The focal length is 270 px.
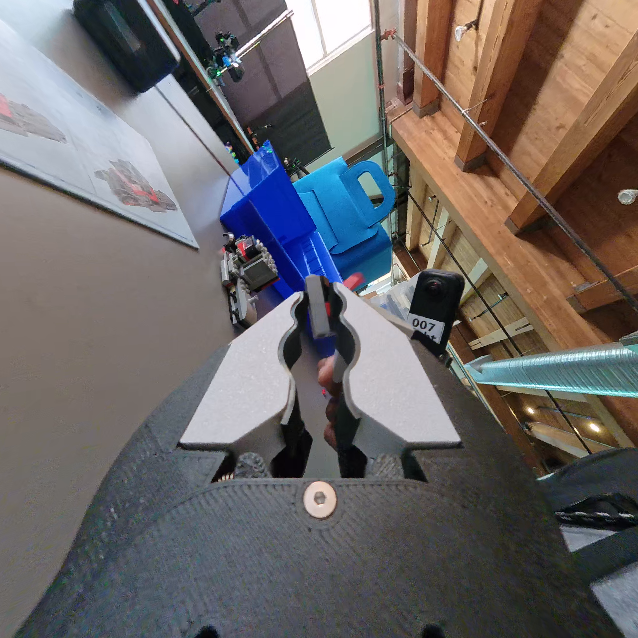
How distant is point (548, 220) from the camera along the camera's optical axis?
333.7cm

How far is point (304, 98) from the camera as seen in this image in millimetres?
3763

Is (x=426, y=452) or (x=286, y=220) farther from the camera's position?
(x=286, y=220)

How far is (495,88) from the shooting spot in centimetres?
285.2

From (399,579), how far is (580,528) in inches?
10.98

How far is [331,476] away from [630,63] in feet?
9.867

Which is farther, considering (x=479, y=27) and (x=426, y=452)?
(x=479, y=27)

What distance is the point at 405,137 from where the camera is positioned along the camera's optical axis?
430.2cm

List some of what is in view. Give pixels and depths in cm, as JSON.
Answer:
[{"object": "open instruction booklet", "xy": [86, 148], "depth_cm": 17.6}, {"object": "brown table", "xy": [86, 328], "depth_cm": 11.9}, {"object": "lighter blue case", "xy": [342, 203], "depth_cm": 73.1}, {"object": "blue box", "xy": [272, 210], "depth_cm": 61.2}]

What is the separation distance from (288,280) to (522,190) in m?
4.397

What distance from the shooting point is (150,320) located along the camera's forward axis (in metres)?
0.156

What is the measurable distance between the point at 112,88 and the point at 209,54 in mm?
2418

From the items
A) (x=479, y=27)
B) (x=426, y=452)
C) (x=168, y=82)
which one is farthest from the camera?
(x=479, y=27)

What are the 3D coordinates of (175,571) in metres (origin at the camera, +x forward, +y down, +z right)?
(0.042, 0.040, -0.023)

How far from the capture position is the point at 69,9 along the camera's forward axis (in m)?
0.254

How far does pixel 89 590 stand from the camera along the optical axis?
0.041m

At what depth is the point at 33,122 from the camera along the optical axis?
0.146m

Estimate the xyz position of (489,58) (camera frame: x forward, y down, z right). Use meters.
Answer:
(2.611, -2.539, 1.664)
